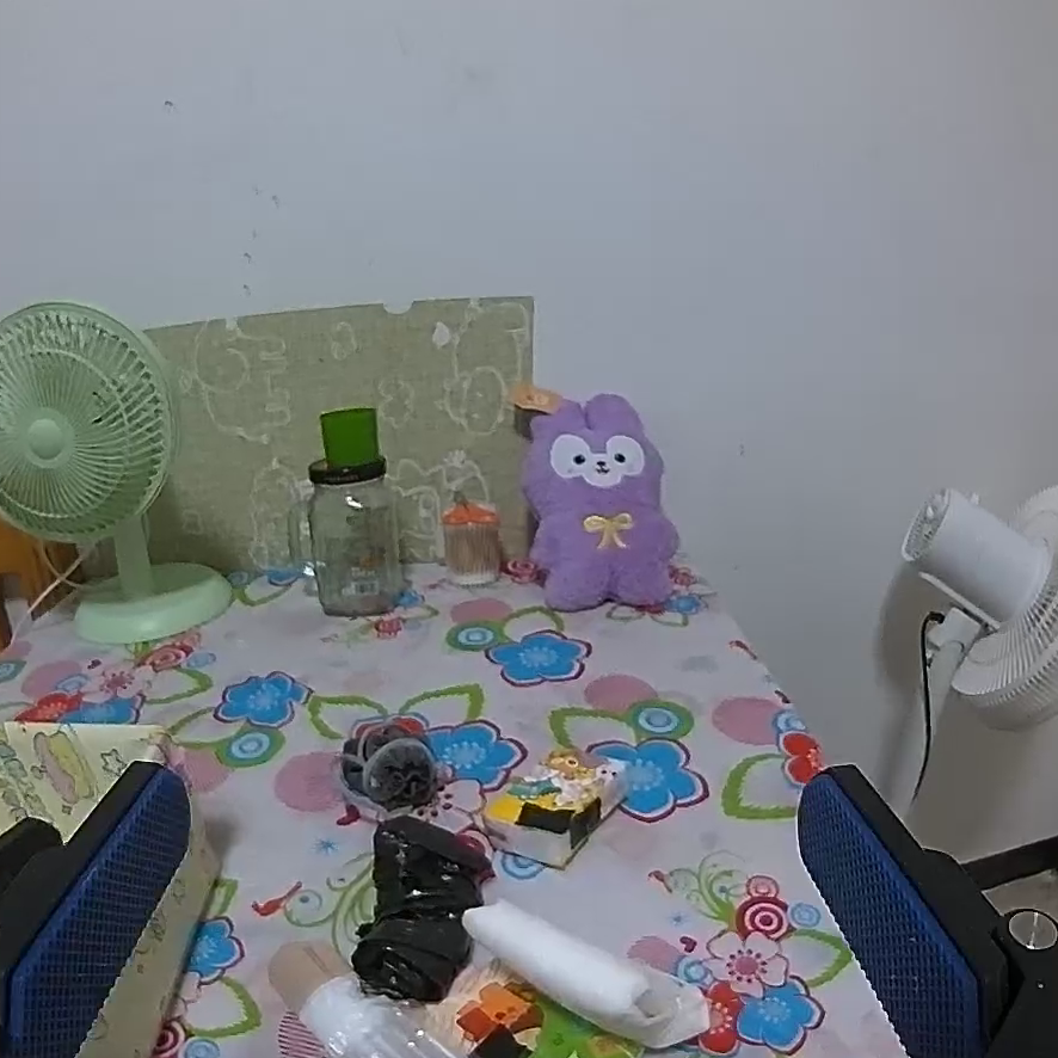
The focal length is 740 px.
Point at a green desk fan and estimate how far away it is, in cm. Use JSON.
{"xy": [63, 424], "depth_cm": 52.6}
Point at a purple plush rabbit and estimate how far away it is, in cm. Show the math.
Position in the image: (594, 472)
Opposite edges: (534, 509), (660, 496)
Size in the image = sqrt((660 - 534)**2 + (509 - 496)**2) = 127 px
Physical size ~ 12.1 cm
Distance from the camera = focal length * physical size / size in the image = 740 * 12.1 / 127 = 70.5 cm
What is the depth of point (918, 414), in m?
0.766
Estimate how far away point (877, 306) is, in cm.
72.4
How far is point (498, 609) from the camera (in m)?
0.684
